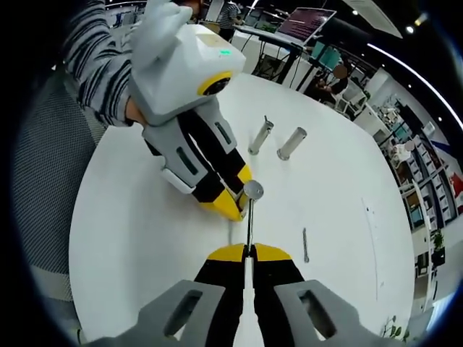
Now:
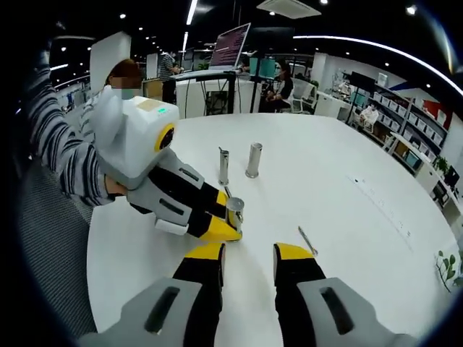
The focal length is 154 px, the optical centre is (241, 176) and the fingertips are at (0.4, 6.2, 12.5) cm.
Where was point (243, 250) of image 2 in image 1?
[236, 233]
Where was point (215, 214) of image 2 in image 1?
[229, 186]
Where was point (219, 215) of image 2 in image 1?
[233, 189]
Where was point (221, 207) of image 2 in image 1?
[239, 182]
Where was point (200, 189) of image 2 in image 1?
[227, 154]
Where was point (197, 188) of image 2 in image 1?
[225, 152]
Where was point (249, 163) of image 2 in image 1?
[285, 143]
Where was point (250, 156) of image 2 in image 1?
[290, 138]
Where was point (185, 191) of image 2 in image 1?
[210, 150]
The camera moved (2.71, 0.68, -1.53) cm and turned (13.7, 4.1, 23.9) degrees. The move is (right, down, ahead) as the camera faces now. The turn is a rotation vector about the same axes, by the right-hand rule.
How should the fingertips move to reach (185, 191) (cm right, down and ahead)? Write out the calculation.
In image 1: (210, 150)
Lens distortion: too large to triangulate
Depth by eye ~ 16.8 cm
Right of the camera ~ -6.4 cm
Down from the camera ~ 1.7 cm
Offset = (right, down, depth) - fingertips = (-6.4, 1.7, 16.8) - (0.4, 6.2, 12.5) = (-6.8, -4.5, 4.3) cm
Is that point where the fingertips would close? no
